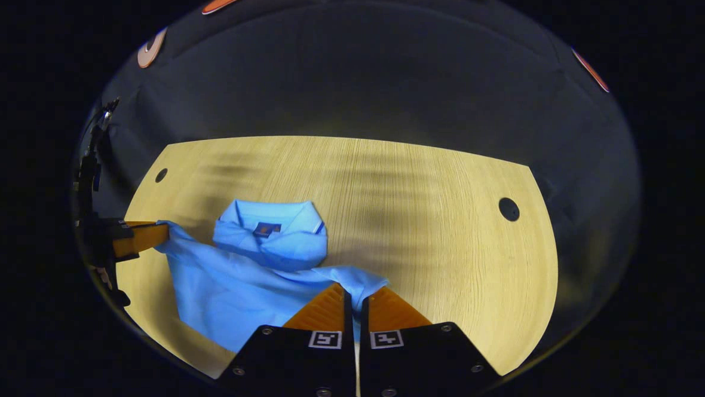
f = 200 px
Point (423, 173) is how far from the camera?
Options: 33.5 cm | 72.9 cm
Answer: 33.5 cm
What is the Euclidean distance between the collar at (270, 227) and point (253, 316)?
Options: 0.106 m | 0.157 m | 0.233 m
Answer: 0.157 m
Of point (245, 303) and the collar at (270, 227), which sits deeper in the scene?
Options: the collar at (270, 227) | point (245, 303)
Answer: the collar at (270, 227)
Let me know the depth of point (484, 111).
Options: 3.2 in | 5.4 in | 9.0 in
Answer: 9.0 in
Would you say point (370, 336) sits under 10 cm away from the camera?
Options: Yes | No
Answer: Yes
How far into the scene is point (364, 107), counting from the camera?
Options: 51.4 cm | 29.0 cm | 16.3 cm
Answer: 29.0 cm
